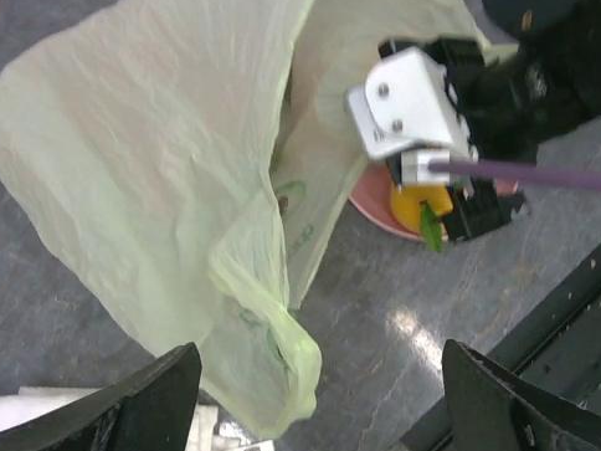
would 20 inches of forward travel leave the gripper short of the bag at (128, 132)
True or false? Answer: False
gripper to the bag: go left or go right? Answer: left
